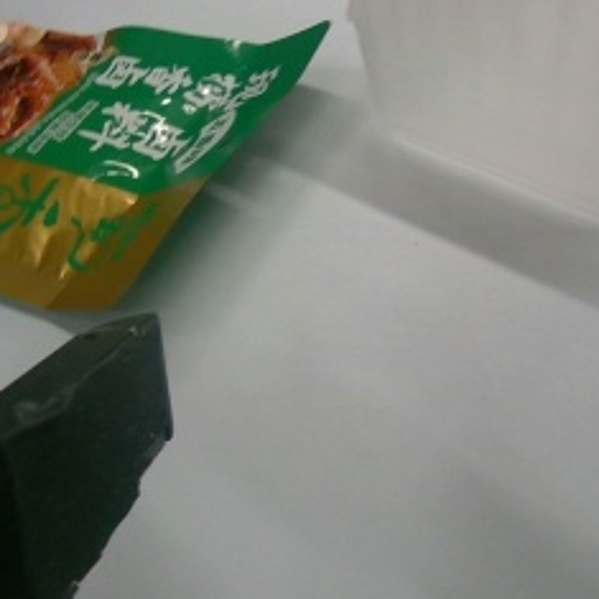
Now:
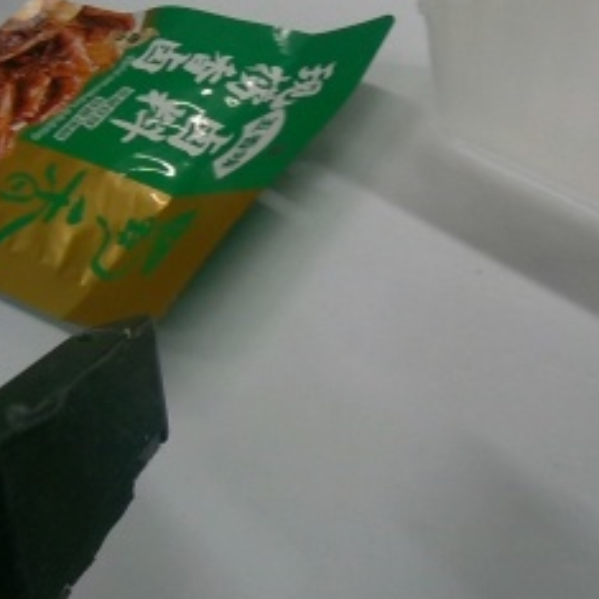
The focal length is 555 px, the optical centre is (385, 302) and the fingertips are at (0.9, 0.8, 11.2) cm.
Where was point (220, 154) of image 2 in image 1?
[180, 154]
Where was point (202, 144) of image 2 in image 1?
[164, 148]
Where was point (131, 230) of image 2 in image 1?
[103, 228]
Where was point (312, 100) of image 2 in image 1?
[258, 100]
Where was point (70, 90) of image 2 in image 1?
[39, 107]
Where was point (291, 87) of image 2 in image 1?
[242, 91]
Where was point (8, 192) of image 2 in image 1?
out of view
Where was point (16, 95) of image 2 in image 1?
out of view
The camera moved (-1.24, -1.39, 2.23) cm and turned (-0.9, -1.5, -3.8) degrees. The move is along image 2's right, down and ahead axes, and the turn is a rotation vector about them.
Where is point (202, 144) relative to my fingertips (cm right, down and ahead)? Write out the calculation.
Same point in image 1: (164, 148)
Lens distortion: small
Corrected for the turn = (164, 148) rotated by (0.9, 1.5, 3.8) degrees = (191, 126)
Disparity in y = 126 - 144 = -18 px
Pixels from centre = 126 - 302 = -176 px
Depth = (focal length * move down - pixels from centre * move ahead) / disparity = (555 * (-1.39) - (-176) * 2.23) / (-18) = (-771.45 - (-392.48)) / (-18) = -378.97 / (-18) = 21.1 cm
Right of the camera = (x - centre x) * depth / focal length = (202 - 385) * 21.1 / 555 = -7.0 cm
Down from the camera = (y - centre y) * depth / focal length = (144 - 302) * 21.1 / 555 = -6.0 cm
Offset = (right, down, depth) - fingertips = (-7.0, -6.0, 21.1) - (0.9, 0.8, 11.2) = (-7.9, -6.8, 9.9) cm
Between the fingers? no
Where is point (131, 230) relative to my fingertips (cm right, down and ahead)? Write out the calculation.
Same point in image 1: (103, 228)
Lens distortion: small
Corrected for the turn = (103, 228) rotated by (0.9, 1.5, 3.8) degrees = (126, 202)
Disparity in y = 202 - 230 = -28 px
Pixels from centre = 202 - 302 = -100 px
Depth = (focal length * move down - pixels from centre * move ahead) / disparity = (555 * (-1.39) - (-100) * 2.23) / (-28) = (-771.45 - (-223)) / (-28) = -548.45 / (-28) = 19.6 cm
Right of the camera = (x - centre x) * depth / focal length = (131 - 385) * 19.6 / 555 = -9.0 cm
Down from the camera = (y - centre y) * depth / focal length = (230 - 302) * 19.6 / 555 = -2.5 cm
Offset = (right, down, depth) - fingertips = (-9.0, -2.5, 19.6) - (0.9, 0.8, 11.2) = (-9.9, -3.3, 8.4) cm
Between the fingers? no
